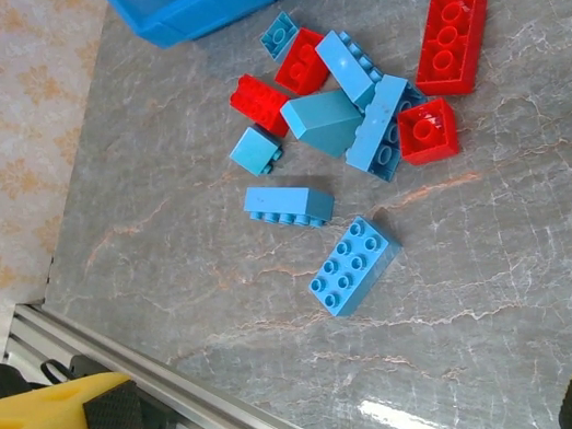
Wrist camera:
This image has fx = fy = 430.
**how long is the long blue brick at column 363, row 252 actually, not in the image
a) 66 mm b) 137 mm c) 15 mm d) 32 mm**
a

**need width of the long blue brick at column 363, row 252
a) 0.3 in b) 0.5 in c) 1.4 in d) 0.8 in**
c

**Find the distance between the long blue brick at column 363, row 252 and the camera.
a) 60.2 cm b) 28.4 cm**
b

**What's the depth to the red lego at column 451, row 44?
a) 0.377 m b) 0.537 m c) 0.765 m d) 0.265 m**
d

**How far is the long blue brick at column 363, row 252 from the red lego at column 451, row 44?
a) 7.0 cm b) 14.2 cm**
b

